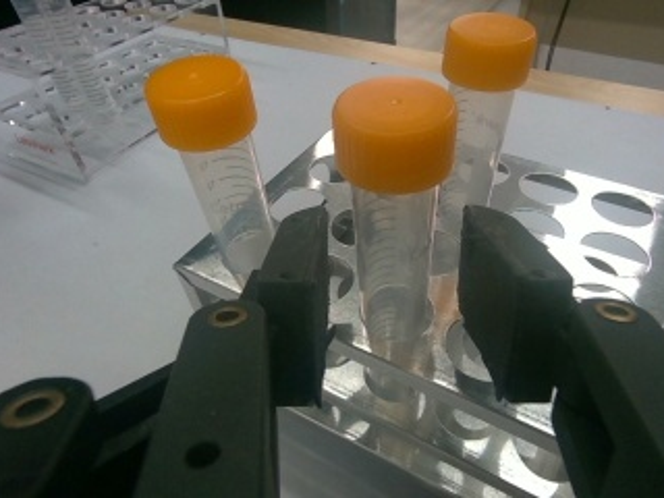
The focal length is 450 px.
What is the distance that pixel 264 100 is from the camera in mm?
362

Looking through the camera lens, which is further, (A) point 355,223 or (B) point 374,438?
(B) point 374,438

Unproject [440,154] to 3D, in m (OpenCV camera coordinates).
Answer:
(0.017, -0.015, 0.070)

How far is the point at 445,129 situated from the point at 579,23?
4.925 feet

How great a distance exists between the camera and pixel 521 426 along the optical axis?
0.08 meters

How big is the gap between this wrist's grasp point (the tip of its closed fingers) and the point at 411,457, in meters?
0.06

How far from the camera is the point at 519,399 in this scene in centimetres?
7.7

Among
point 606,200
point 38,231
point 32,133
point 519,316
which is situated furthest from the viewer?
point 32,133

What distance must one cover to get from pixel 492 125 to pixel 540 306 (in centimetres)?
5.8

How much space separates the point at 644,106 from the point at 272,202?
1.228 feet

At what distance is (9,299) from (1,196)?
0.317ft

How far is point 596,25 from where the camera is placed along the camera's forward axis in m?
1.22

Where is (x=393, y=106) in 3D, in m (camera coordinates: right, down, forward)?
(0.010, -0.023, 0.072)

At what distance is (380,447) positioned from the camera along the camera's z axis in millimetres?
143

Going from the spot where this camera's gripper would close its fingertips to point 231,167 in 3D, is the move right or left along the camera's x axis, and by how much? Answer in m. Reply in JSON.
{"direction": "left", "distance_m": 0.039}

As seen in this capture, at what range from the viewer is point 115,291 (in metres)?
0.22

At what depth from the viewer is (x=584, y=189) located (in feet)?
0.48

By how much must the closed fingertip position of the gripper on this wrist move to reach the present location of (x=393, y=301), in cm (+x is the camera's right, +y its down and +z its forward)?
(-0.4, 0.2, -2.1)

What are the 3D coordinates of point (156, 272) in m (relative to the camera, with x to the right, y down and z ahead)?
(-0.087, 0.012, 0.231)

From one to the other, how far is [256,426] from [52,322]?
7.89 inches

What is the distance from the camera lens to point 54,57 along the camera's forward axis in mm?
262

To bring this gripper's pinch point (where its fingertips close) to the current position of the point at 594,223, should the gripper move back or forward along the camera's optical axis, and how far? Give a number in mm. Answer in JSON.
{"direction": "forward", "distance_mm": 22}

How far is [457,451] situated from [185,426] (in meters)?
0.08

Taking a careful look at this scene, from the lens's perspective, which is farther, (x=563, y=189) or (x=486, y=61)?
(x=563, y=189)

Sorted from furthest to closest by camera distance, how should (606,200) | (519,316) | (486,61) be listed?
(606,200) → (486,61) → (519,316)

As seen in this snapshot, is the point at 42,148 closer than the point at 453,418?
No

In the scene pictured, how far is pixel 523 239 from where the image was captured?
0.08 meters
